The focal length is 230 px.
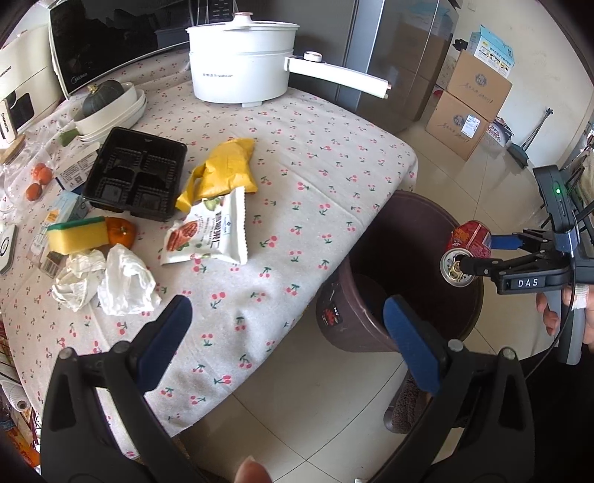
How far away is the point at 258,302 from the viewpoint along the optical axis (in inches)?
7.72

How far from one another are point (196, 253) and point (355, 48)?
57.1 centimetres

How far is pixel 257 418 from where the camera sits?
367mm

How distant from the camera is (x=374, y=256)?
0.48 meters

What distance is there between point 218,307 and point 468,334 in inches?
12.52

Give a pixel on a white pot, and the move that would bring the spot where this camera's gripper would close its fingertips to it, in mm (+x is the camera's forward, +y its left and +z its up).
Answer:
(241, 67), offset (196, 81, 335)

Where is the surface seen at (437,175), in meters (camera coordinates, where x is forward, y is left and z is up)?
(0.849, -0.680, 0.262)

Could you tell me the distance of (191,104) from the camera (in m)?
0.41

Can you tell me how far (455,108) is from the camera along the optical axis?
852 millimetres

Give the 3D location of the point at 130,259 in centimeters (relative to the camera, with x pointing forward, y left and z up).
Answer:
(18.3, 15.1, -2.5)

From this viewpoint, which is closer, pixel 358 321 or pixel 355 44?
pixel 358 321

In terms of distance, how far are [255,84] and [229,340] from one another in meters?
0.42

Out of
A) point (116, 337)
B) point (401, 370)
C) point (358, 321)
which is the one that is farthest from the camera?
point (401, 370)

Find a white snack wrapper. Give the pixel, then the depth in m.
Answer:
(211, 233), 0.224 m

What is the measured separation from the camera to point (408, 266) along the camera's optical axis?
1.459 ft

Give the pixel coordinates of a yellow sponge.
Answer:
(75, 233)

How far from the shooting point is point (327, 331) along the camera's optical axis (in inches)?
17.37

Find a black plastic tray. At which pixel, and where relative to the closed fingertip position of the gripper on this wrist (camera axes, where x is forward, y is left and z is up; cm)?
(137, 171), offset (9.0, 17.6, 10.8)

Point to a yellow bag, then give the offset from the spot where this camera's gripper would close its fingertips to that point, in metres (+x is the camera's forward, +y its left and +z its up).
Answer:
(226, 167), offset (0.127, 0.072, 0.113)

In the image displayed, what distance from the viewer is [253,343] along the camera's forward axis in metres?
0.19

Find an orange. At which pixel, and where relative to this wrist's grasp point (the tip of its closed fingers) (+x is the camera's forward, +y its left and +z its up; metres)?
(121, 230), offset (0.076, 0.185, 0.038)

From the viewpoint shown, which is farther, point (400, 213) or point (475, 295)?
point (400, 213)

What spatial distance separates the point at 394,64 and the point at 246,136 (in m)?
0.53
